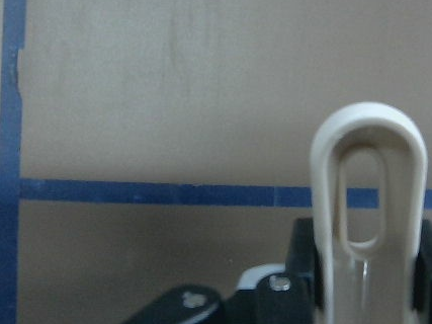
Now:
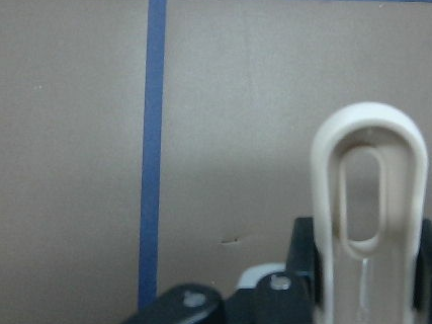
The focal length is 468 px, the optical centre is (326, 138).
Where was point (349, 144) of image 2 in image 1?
moved
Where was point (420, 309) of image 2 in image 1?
on the gripper
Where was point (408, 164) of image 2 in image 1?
moved
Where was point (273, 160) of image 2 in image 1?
out of view
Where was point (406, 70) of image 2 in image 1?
out of view
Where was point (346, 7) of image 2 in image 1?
out of view
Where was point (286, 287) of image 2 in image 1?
on the gripper
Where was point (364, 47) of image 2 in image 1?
out of view
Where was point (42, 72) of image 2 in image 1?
out of view
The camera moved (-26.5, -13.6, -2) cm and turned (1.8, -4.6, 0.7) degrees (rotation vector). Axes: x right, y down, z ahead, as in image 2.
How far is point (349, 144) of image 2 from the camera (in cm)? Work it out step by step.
Match in image 1: it moved, so can't triangulate
Estimated depth ≈ 13.4 cm
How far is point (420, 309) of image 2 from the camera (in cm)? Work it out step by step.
Match in image 1: it moves with the camera, so can't triangulate
Estimated depth ≈ 13.4 cm
